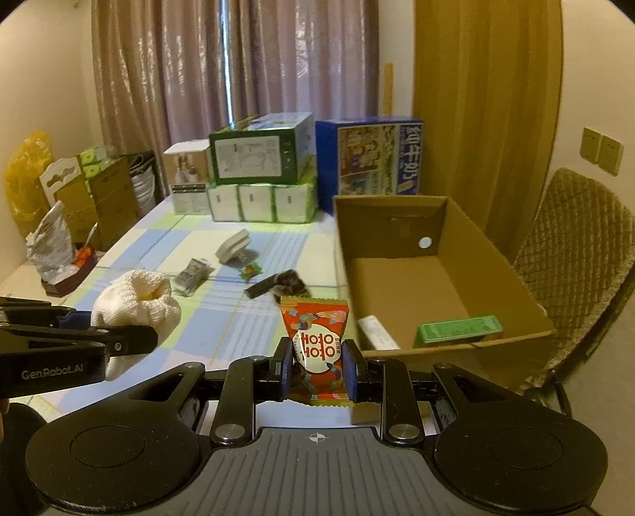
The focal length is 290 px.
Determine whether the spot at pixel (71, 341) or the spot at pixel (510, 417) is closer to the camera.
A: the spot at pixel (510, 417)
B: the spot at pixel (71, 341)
A
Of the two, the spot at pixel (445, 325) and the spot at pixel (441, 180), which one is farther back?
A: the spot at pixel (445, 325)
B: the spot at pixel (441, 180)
B
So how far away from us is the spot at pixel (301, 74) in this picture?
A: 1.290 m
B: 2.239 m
A
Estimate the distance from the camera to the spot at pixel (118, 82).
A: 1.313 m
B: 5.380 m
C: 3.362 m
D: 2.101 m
A
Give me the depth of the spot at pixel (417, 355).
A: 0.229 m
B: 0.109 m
A
